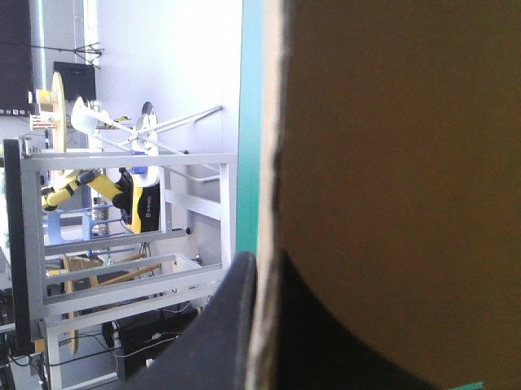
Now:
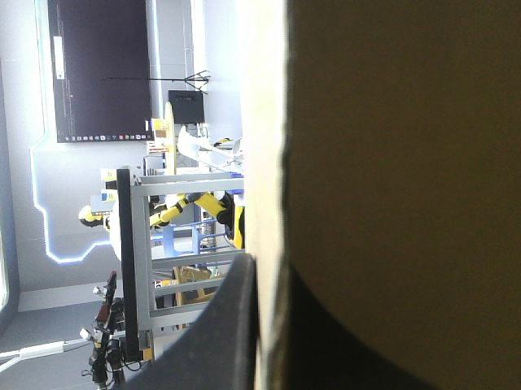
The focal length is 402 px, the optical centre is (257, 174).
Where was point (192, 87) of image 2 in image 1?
[82, 59]
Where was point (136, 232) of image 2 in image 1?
[26, 212]
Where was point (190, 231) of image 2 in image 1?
[79, 218]
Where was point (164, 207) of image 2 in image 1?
[52, 190]
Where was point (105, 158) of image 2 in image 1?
out of view
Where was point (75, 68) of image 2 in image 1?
out of view
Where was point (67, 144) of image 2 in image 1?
out of view
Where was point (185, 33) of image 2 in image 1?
[74, 0]
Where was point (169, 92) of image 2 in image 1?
[55, 63]
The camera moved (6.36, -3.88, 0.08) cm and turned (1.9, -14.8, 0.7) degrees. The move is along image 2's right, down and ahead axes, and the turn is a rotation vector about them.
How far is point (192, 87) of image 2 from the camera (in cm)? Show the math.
Match in image 1: (82, 59)
Lens distortion: small
Without the rotation = (82, 59) rotated by (-1.9, 14.8, -0.7) degrees = (195, 82)
Parallax in y = 82 - 87 = -5 px, too small to triangulate
Depth by eye ~ 539.4 cm
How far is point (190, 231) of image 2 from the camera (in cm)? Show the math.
Match in image 1: (79, 218)
Lens distortion: small
Without the rotation = (79, 218) rotated by (-1.9, 14.8, -0.7) degrees = (193, 229)
Parallax in x = 193 - 190 = 3 px, too small to triangulate
Depth by eye ~ 467.2 cm
